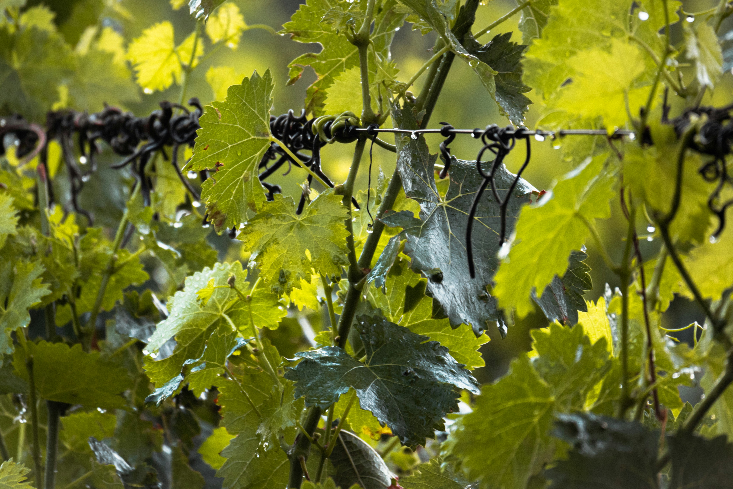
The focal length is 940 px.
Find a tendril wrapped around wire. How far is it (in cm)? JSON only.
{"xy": [501, 150], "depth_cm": 47.6}
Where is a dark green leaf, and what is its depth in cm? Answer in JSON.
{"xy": [452, 228], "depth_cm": 53.7}
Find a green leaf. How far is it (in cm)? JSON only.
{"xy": [386, 377], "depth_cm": 53.0}
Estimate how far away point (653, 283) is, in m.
0.450
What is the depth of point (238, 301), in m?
0.607
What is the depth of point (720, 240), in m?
0.426
